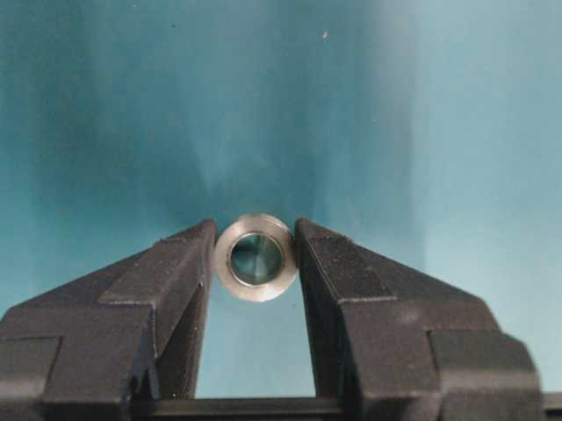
Prompt: Is the small silvery metal washer seen at (255, 256) less than 8 centimetres away from where the picture was taken?
Response: no

Prompt: Work out how far the spot at (300, 315) is from the camera's viewpoint. Tell me briefly.
Response: Close to 15.2 centimetres.

Prompt: What is the depth value of the spot at (223, 61)? Tell me briefly.
Response: Somewhere near 14.5 centimetres.

